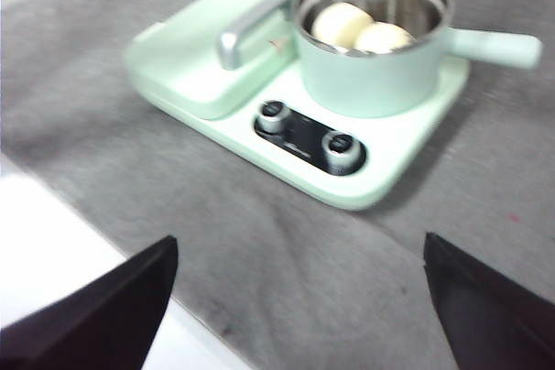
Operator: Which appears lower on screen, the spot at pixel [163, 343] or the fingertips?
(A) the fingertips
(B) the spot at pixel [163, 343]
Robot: B
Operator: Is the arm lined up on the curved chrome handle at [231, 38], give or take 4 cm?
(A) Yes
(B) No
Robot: B
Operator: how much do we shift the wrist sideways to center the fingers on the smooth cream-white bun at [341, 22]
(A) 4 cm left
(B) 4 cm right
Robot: B
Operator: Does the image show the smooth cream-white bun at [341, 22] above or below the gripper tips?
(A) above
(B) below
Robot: A
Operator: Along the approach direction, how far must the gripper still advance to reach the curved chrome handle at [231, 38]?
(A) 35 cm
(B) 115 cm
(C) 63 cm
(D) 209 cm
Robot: A
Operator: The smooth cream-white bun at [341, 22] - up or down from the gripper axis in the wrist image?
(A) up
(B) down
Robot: A
